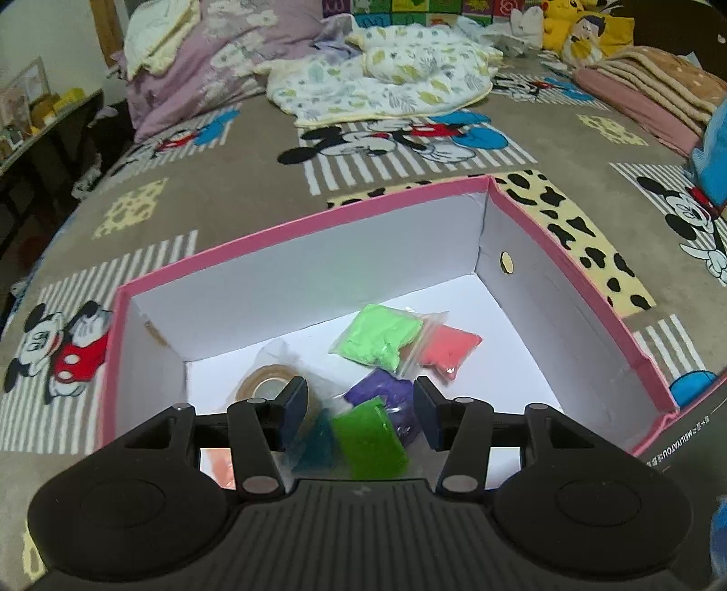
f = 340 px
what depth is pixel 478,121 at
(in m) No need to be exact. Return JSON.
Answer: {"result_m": 0.54}
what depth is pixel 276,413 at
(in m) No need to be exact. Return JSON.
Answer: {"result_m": 0.10}
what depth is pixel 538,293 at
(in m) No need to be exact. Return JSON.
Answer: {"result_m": 0.21}
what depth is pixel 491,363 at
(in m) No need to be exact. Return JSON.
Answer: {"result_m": 0.25}
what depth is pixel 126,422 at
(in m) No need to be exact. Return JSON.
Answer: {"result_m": 0.15}
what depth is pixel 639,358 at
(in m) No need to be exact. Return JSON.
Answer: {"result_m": 0.13}
